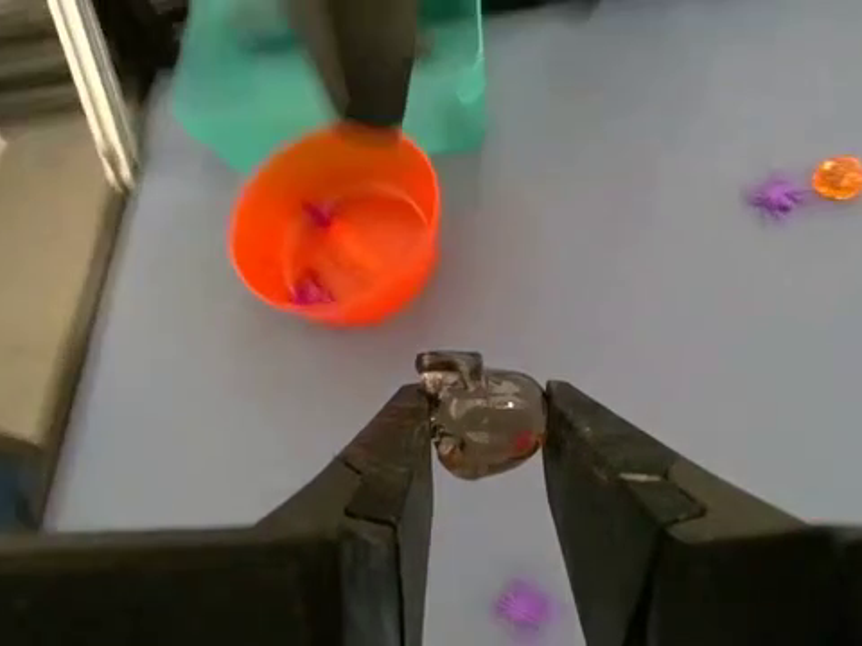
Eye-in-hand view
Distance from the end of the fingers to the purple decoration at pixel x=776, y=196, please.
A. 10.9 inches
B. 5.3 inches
A. 10.9 inches

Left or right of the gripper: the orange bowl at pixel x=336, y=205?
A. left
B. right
A. left

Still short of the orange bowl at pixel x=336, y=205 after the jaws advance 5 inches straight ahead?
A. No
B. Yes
B. Yes

